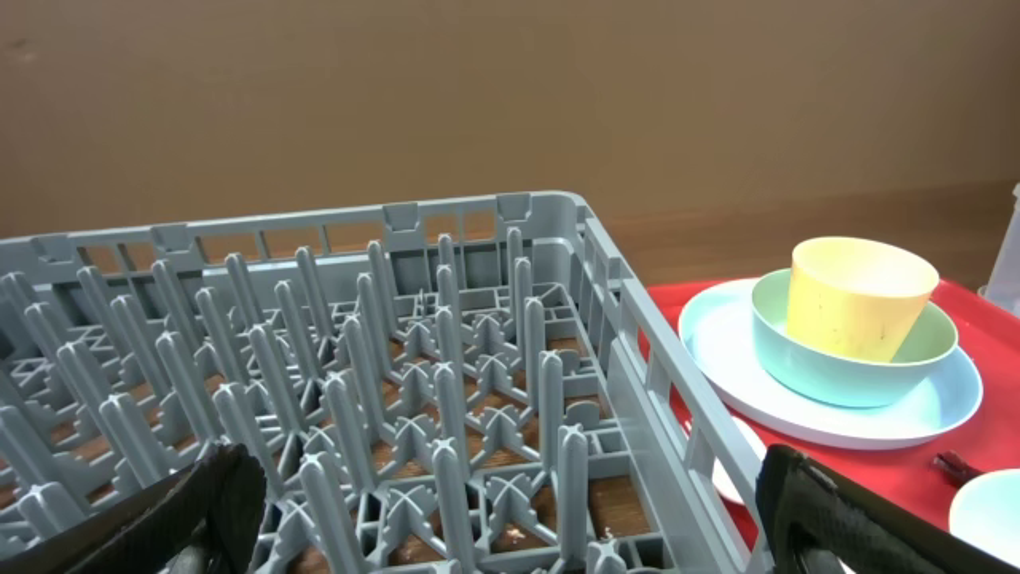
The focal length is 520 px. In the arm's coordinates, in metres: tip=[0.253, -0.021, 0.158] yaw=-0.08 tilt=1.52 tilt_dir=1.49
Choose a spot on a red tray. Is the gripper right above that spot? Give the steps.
Red tray: pixel (898, 472)
Where the gripper would land: below the picture
Error right in the picture ≈ 0.211 m
Error up in the picture ≈ 0.133 m
Picture right, in the arm's axes = (cos(yaw), sin(yaw)) = (cos(-0.08), sin(-0.08)) = (0.997, -0.080)
Picture up, in the arm's axes = (-sin(yaw), cos(yaw)) = (0.080, 0.997)
Move = error right × picture right + error up × picture up = 0.211 × (0.997, -0.080) + 0.133 × (0.080, 0.997) = (0.221, 0.116) m
Target = tip + move = (0.253, -0.021) + (0.221, 0.116) = (0.474, 0.095) m
Length of the move = √(0.221² + 0.116²) = 0.250 m
Lined up (within 0.02 m)? 0.250 ≥ 0.02, so no
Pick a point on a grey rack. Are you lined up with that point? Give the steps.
Grey rack: pixel (423, 313)
Where the gripper would land: below the picture
Error right in the picture ≈ -0.081 m
Error up in the picture ≈ 0.305 m
Picture right, in the arm's axes = (cos(yaw), sin(yaw)) = (cos(-0.08), sin(-0.08)) = (0.997, -0.080)
Picture up, in the arm's axes = (-sin(yaw), cos(yaw)) = (0.080, 0.997)
Move = error right × picture right + error up × picture up = -0.081 × (0.997, -0.080) + 0.305 × (0.080, 0.997) = (-0.056, 0.311) m
Target = tip + move = (0.253, -0.021) + (-0.056, 0.311) = (0.197, 0.290) m
Length of the move = √((-0.056)² + 0.311²) = 0.316 m
Lined up (within 0.02 m)? 0.316 ≥ 0.02, so no
